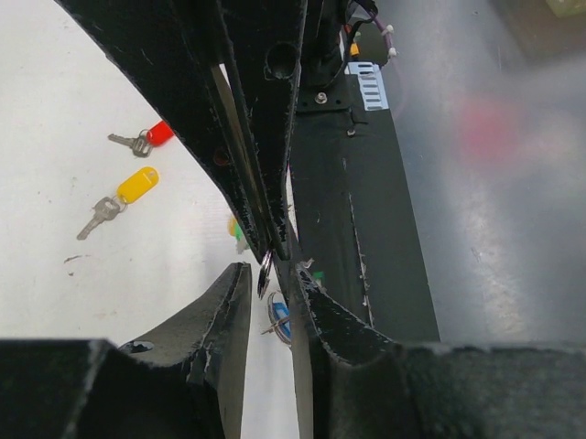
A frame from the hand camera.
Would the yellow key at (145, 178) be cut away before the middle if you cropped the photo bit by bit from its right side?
no
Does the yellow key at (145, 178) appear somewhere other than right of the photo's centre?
yes
